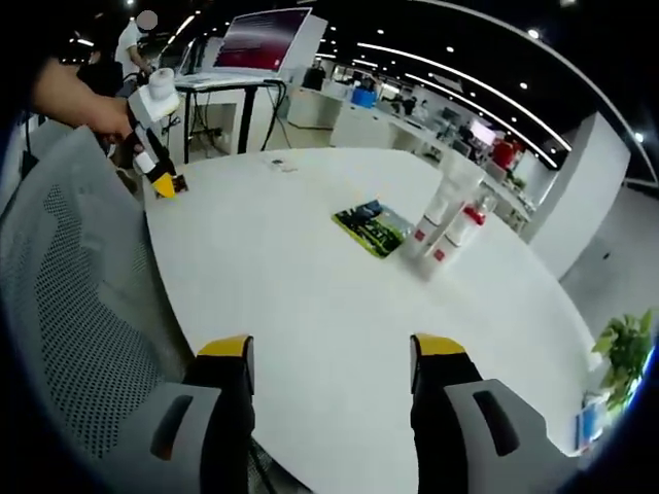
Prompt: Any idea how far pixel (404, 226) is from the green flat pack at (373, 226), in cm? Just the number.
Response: 8.2

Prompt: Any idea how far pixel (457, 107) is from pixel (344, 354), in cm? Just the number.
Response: 603.7

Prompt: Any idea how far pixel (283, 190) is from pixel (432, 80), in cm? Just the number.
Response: 589.1

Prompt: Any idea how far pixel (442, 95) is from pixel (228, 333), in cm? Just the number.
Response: 613.4

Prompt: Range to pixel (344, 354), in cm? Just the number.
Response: 20.8

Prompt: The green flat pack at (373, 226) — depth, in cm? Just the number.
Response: 39.4

